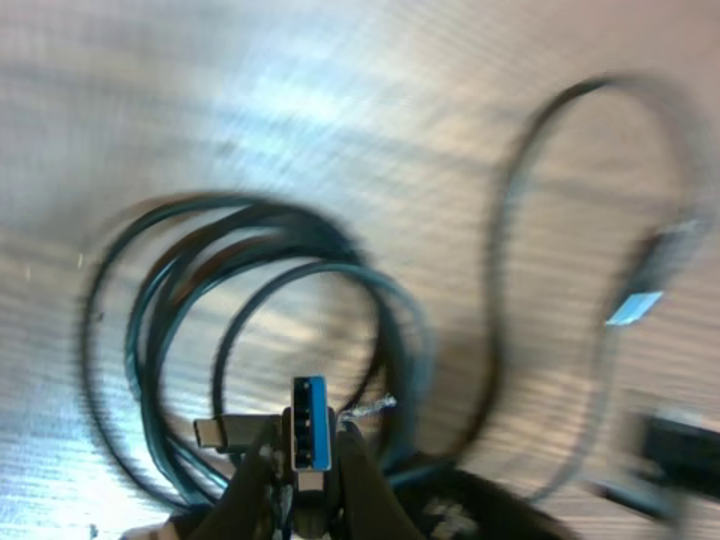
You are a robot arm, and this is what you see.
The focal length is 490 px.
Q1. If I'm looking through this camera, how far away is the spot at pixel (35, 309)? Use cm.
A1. 18.0 centimetres

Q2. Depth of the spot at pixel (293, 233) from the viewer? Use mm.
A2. 211 millimetres

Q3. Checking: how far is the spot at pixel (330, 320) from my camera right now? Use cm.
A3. 22.8 centimetres

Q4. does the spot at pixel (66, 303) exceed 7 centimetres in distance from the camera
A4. yes

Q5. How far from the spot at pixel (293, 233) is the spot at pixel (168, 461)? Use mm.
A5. 116 millimetres

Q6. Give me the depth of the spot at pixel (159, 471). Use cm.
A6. 21.2 centimetres

